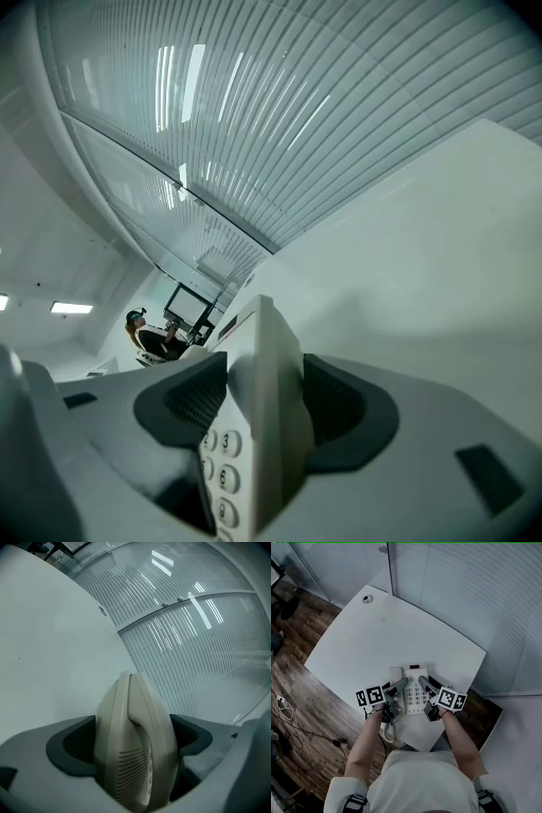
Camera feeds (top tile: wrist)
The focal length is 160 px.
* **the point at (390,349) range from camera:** 95 mm.
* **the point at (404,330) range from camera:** 94 mm.
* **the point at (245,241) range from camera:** 630 mm.
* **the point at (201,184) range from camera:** 487 mm.
